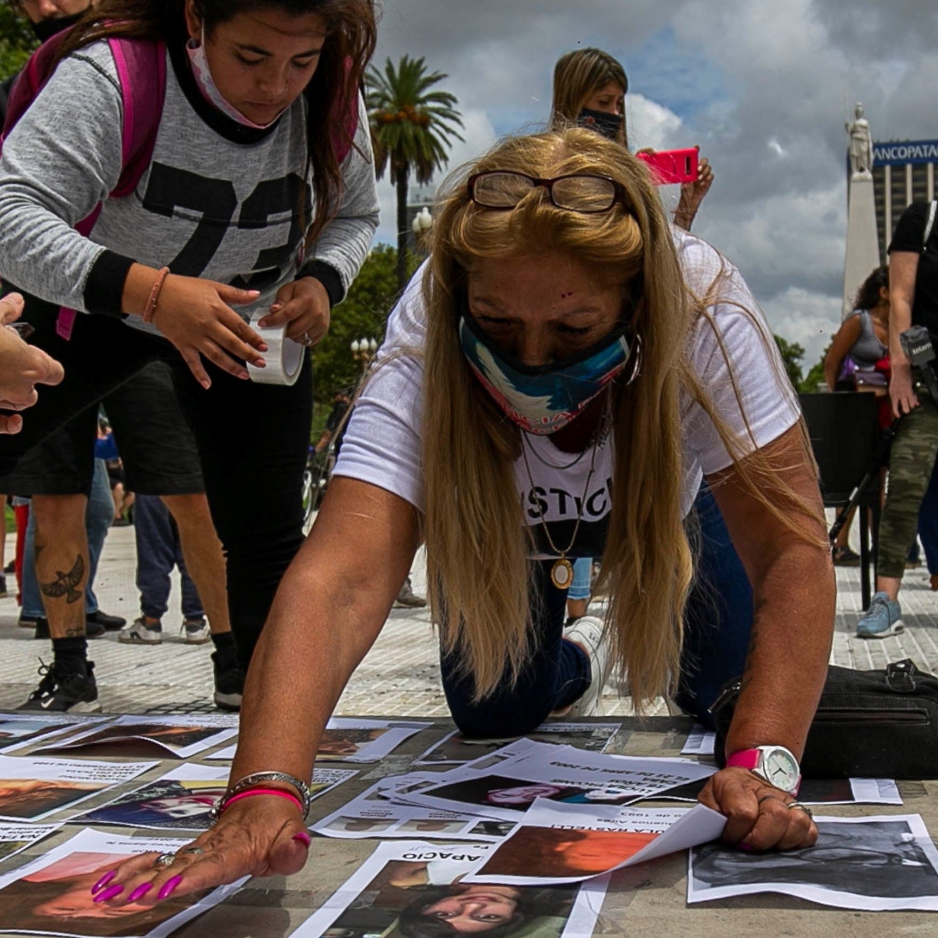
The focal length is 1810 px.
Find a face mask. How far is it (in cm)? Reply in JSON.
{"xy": [545, 382], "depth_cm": 136.1}
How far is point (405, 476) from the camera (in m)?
1.40
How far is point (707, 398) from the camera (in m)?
1.42
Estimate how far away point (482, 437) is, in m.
1.43
